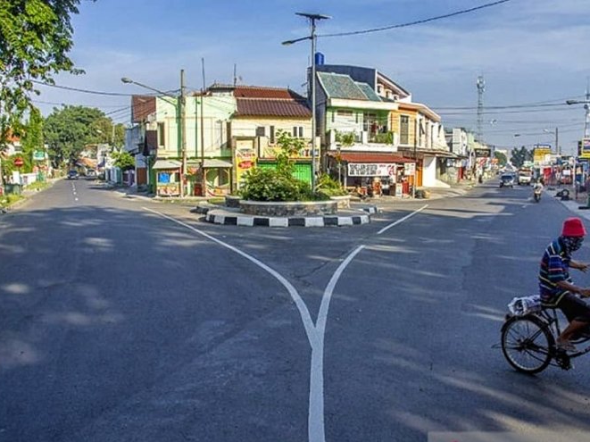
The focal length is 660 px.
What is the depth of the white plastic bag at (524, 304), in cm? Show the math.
Edge pixels: (507, 307), (541, 303)
Physical size ≈ 33.9 cm
Size in pixels = √((541 − 507)² + (307 − 303)²) = 34 px
Distance from the camera = focal length × physical size / size in pixels = 660 × 33.9 / 34 = 658.1 cm
